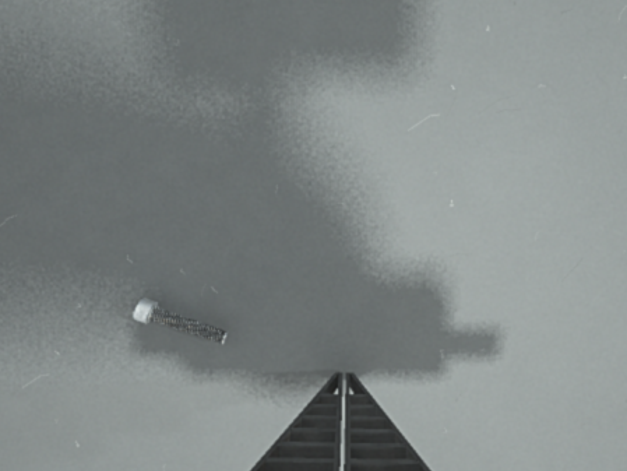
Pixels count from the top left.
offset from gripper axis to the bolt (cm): left by 6 and up by 2
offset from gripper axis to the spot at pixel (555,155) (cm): right by 7 and up by 8
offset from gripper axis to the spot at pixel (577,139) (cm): right by 8 and up by 8
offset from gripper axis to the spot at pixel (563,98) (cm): right by 7 and up by 10
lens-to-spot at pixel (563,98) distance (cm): 14
